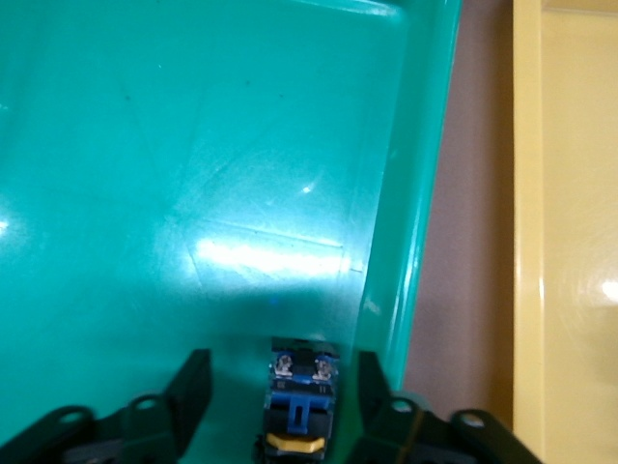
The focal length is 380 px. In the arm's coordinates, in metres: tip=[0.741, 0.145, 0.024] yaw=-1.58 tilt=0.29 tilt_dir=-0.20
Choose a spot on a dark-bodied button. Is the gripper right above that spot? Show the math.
Dark-bodied button: pixel (300, 406)
Where the gripper would land: (286, 369)
Error right in the image ~ 0.006 m
Error up in the image ~ -0.014 m
Image right, in the arm's axes = (cos(yaw), sin(yaw)) = (cos(-1.58), sin(-1.58)) = (-0.009, -1.000)
Image up, in the arm's axes = (-sin(yaw), cos(yaw)) = (1.000, -0.009)
Move = error right * image right + error up * image up = 0.006 * (-0.009, -1.000) + (-0.014) * (1.000, -0.009) = (-0.014, -0.006) m
Goal = tip + move = (0.741, 0.145) + (-0.014, -0.006) = (0.727, 0.139) m
Length of the move = sqrt((-0.014)**2 + (-0.006)**2) = 0.015 m
Lined up (within 0.02 m)? 0.015 < 0.02, so yes
